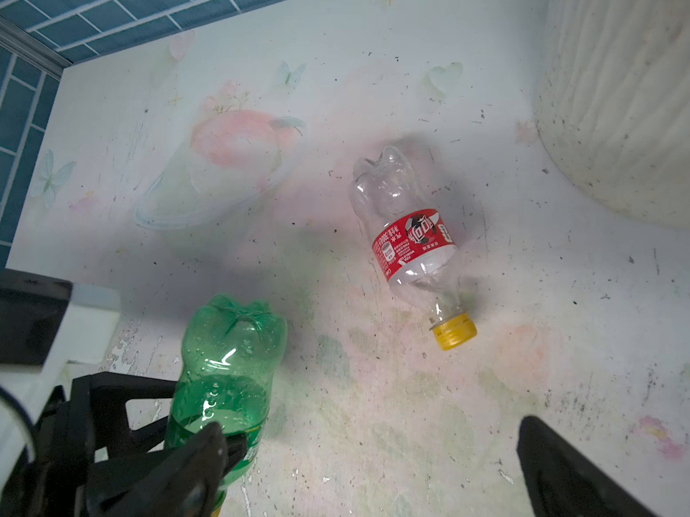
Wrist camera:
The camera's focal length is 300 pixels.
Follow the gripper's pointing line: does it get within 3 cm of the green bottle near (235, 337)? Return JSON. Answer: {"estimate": false}
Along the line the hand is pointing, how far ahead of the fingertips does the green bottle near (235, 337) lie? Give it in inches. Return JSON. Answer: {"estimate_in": 3.2}
